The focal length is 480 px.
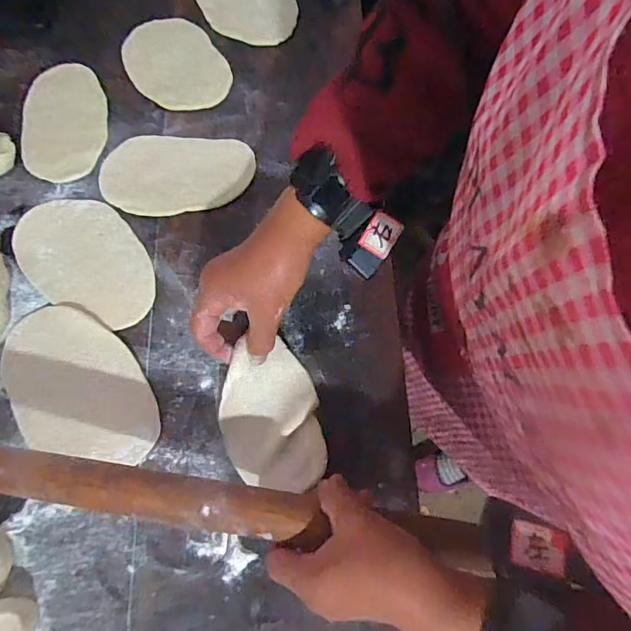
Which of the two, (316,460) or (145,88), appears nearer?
(316,460)

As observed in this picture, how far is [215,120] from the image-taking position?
1.663ft

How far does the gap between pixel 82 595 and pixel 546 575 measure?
32.7 centimetres

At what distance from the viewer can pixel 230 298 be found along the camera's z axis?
352 mm

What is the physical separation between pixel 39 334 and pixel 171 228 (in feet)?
0.491

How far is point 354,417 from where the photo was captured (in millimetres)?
403

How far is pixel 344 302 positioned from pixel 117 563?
27.7 centimetres

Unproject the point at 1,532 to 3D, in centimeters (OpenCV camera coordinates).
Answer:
(-24.5, 16.9, 38.2)

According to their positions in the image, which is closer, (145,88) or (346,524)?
(346,524)

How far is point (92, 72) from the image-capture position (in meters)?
0.525

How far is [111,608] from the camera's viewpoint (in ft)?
1.204

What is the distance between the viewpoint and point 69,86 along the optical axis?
516mm

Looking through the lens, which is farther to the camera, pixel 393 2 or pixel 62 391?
pixel 62 391

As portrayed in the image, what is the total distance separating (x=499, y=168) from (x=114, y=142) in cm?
46.4

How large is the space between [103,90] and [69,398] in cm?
33.3

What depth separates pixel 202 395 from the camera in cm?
41.6

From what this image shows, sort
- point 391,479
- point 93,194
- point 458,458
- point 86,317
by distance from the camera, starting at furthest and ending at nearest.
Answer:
1. point 458,458
2. point 93,194
3. point 86,317
4. point 391,479

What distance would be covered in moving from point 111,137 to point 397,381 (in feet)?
1.254

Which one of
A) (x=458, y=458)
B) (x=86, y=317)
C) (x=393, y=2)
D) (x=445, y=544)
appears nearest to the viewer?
(x=393, y=2)

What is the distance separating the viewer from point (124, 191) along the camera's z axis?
0.477 m

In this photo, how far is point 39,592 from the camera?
37.1cm

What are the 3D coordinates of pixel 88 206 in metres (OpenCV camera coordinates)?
(-0.222, -0.106, 0.470)

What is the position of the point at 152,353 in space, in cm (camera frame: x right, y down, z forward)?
(-14.3, 3.3, 42.5)
